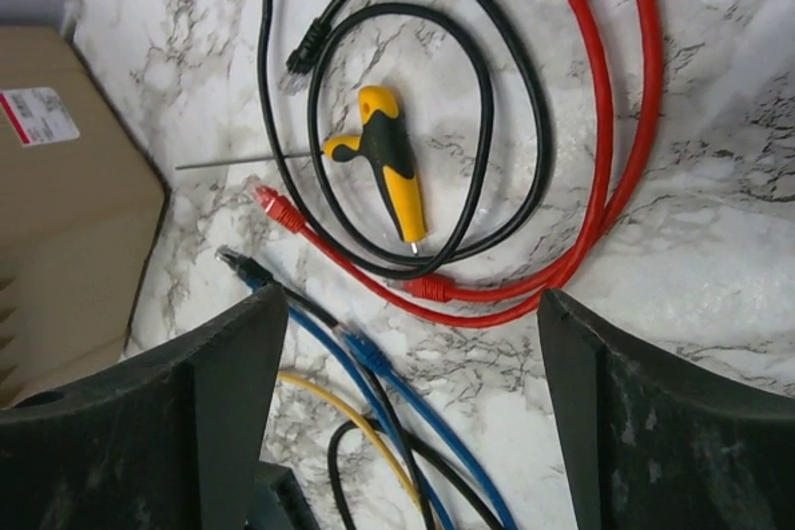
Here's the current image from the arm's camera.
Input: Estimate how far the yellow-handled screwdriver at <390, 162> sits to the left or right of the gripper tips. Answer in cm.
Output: left: 1.3
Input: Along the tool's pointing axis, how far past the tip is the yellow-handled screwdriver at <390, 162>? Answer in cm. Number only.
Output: 10.2
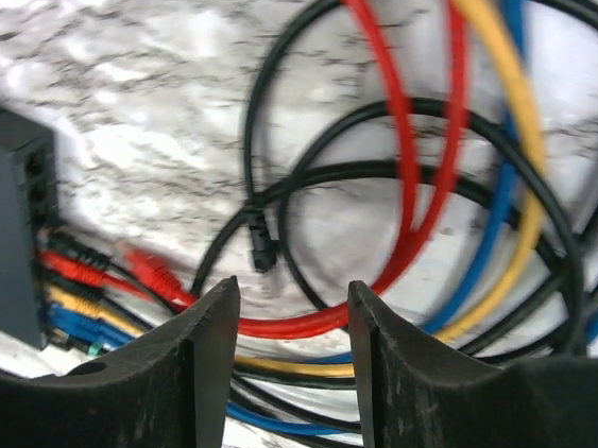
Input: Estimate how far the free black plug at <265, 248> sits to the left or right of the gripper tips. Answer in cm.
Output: left: 1.2
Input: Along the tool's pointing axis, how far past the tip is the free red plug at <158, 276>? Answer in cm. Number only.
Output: 3.8
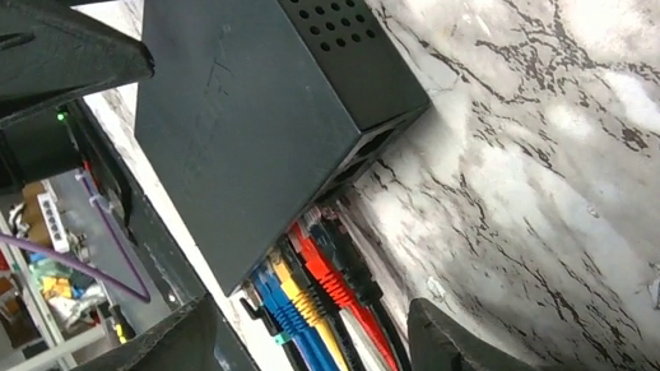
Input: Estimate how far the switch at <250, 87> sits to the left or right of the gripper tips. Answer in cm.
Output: left: 1.7
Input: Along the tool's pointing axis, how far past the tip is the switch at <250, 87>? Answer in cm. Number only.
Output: 4.8
